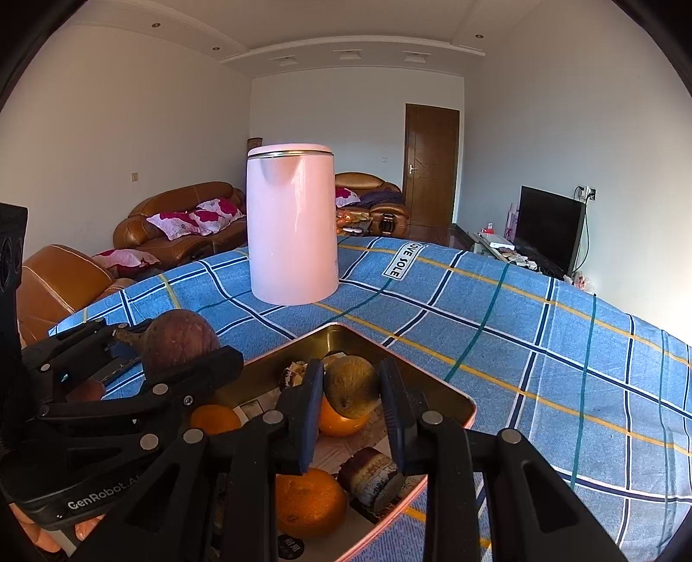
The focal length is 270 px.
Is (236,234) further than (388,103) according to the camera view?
No

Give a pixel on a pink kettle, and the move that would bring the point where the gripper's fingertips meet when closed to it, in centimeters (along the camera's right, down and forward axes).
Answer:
(293, 229), offset (-7.2, -12.3, 19.6)

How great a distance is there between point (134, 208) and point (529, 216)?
3.49m

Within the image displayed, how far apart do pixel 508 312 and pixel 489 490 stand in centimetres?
30.5

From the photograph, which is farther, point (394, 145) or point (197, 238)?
point (394, 145)

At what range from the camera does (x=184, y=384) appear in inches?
3.54

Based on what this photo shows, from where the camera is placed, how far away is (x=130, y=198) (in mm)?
1873

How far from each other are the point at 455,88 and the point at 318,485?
4.86 meters

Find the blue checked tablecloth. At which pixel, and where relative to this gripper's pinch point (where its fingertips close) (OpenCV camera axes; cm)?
(541, 329), offset (24.5, 0.4, 14.6)

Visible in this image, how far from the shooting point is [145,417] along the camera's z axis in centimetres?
6.8

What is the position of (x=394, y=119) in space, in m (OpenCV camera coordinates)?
(0.711, -2.803, 3.450)

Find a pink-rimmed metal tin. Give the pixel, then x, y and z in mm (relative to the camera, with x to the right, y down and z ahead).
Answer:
(450, 391), at (72, 67, 172)

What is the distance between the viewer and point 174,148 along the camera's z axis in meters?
2.29

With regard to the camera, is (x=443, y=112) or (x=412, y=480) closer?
(x=412, y=480)

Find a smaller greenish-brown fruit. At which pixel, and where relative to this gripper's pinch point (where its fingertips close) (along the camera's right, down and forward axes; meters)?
(351,386), offset (0.000, 0.001, -0.019)

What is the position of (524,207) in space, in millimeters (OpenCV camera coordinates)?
(1326, -685, 1612)

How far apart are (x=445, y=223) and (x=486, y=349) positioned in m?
4.40

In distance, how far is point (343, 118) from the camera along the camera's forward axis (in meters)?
3.50

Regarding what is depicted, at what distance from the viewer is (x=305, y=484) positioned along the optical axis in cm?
11.7

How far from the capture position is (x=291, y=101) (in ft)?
11.13

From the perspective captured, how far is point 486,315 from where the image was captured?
1.036 ft
